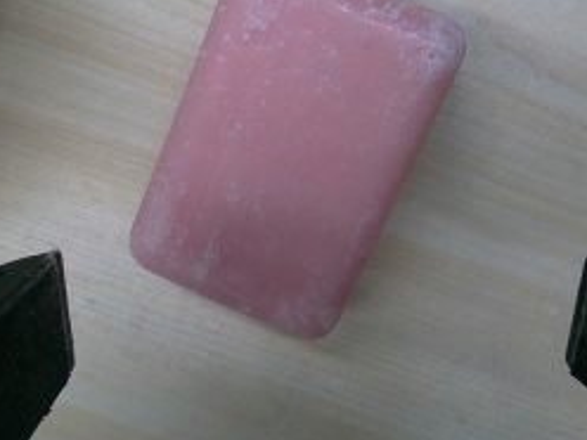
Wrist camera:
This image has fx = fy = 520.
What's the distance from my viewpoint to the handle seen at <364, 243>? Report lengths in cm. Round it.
I can't answer that: there isn't a handle in the photo.
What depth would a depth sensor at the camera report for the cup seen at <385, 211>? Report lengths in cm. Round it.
I don't see the cup anywhere in the frame.
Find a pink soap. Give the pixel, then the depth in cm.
<299, 143>, 11 centimetres
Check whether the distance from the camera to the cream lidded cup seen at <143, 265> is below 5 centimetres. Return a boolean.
I don't see the cream lidded cup anywhere in the frame.
